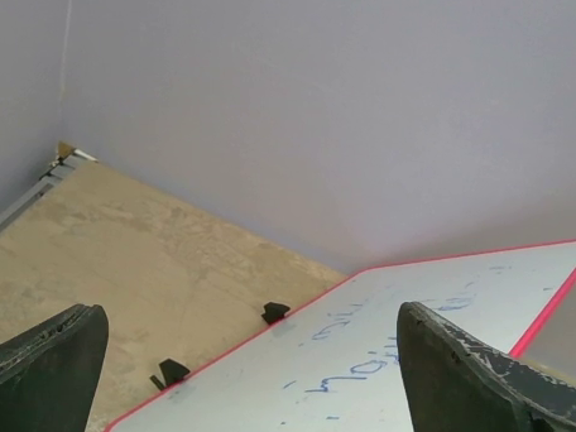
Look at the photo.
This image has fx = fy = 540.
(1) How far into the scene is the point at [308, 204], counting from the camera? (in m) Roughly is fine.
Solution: Somewhere near 0.71 m.
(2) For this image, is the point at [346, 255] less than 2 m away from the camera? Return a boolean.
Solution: true
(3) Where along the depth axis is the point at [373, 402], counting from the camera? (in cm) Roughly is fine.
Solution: I'd say 35 cm.
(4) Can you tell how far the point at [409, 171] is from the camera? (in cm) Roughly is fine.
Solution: Somewhere near 64 cm.
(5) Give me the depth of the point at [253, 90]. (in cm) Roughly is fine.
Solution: Roughly 64 cm.
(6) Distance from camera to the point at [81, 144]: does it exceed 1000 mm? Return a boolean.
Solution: false
